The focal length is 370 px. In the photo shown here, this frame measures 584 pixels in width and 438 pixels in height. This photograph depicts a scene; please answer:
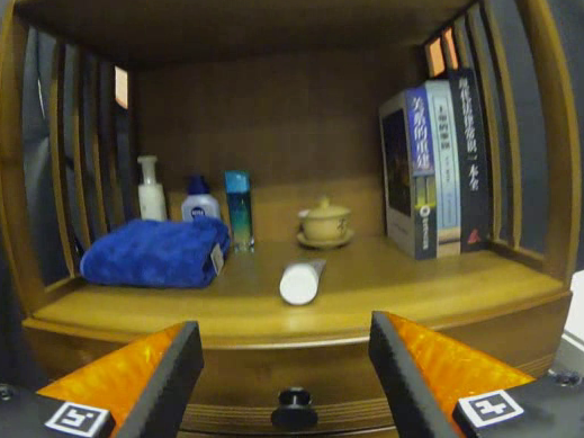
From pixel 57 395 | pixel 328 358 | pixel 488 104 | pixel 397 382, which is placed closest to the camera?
pixel 57 395

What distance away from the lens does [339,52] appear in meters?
0.588

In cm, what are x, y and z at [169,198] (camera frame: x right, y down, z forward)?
(-22.5, -3.9, 65.1)

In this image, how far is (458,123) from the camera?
0.421 metres

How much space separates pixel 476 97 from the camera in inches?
16.27

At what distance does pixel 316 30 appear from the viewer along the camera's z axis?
19.25 inches

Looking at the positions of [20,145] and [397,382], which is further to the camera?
[20,145]

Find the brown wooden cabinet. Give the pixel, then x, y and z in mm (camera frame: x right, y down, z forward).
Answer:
(282, 207), at (-16, -22, 645)

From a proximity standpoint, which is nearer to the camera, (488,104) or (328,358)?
(328,358)

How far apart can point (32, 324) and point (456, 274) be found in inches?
18.54

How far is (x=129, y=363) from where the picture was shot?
113 millimetres

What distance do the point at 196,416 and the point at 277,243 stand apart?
37.8 cm

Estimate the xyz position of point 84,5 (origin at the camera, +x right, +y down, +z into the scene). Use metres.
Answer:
(-0.236, -0.269, 0.299)

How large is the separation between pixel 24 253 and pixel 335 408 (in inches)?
14.10

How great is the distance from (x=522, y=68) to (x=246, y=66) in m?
1.019

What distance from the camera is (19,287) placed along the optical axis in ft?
1.011

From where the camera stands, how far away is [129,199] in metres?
0.600

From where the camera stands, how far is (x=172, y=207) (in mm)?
654
